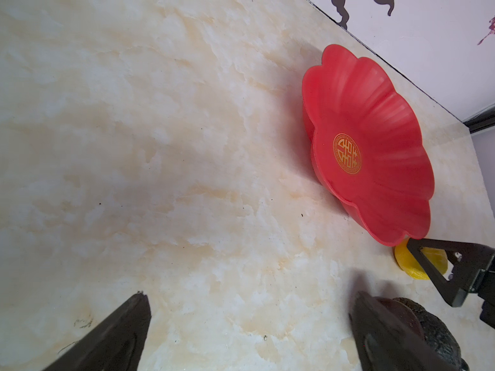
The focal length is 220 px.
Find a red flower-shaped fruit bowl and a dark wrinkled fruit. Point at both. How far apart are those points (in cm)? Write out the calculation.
Red flower-shaped fruit bowl: at (370, 159), depth: about 33.7 cm
Dark wrinkled fruit: at (440, 340), depth: about 23.0 cm
Difference in the image plane: about 19.3 cm
Depth difference = 33.7 - 23.0 = 10.7 cm
Straight-line distance = sqrt(difference in the image plane^2 + depth difference^2) = sqrt(19.3^2 + 10.7^2) = 22.1 cm
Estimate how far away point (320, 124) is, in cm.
30.2
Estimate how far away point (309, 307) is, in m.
0.224
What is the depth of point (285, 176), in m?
0.252
